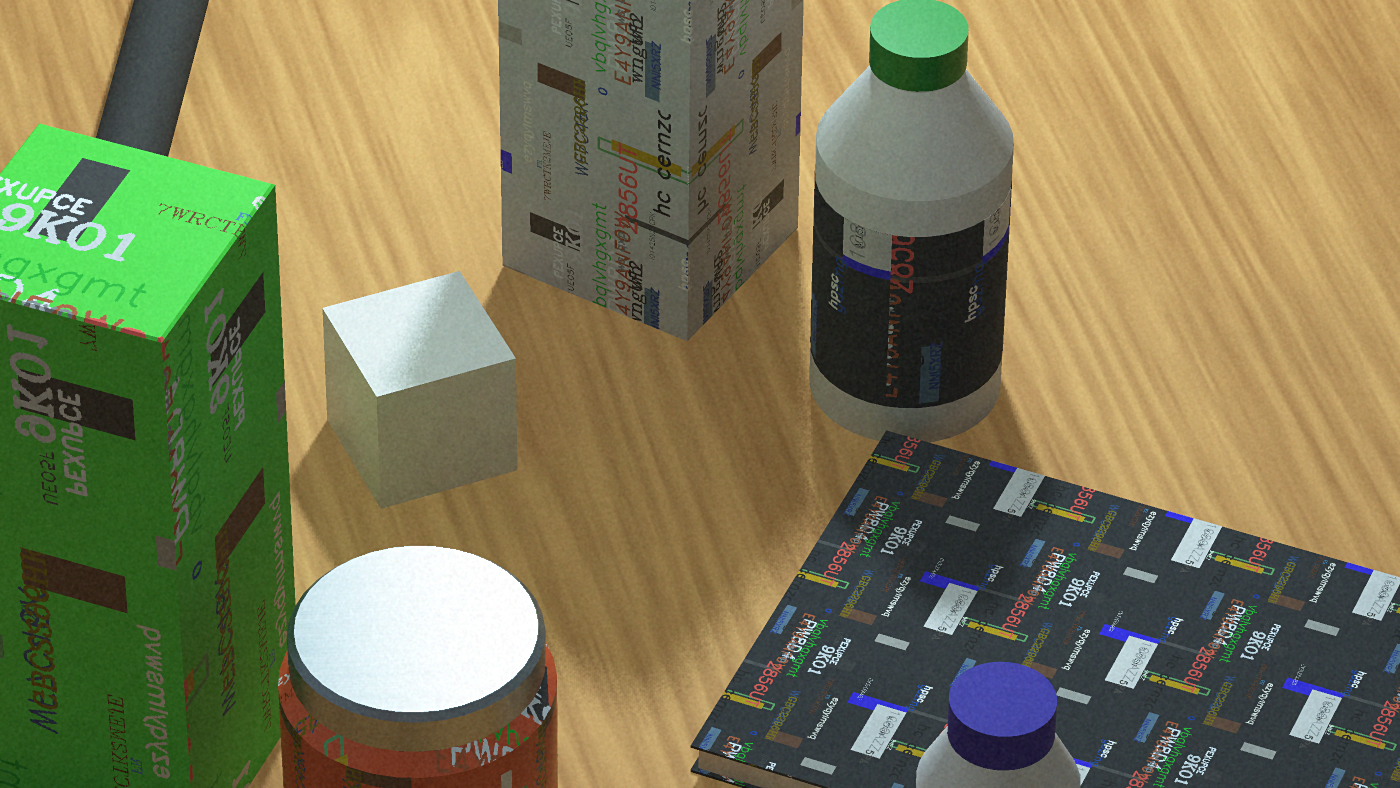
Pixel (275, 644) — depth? Around 176cm
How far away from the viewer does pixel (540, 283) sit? Around 195cm
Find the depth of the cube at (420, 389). Around 184cm
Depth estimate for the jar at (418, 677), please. Around 164cm
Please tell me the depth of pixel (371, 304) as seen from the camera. Around 187cm
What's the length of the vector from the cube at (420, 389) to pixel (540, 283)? Around 12cm
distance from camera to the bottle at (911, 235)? Around 183cm
